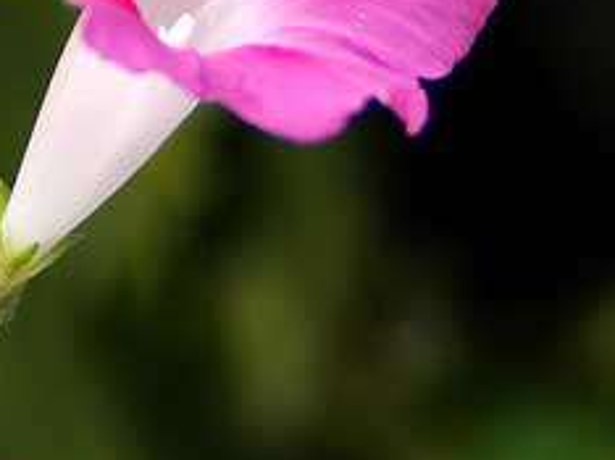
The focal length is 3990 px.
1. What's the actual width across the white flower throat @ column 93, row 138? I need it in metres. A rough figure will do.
I'd estimate 0.01 metres.
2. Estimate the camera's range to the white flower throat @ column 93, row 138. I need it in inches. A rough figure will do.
15 inches.
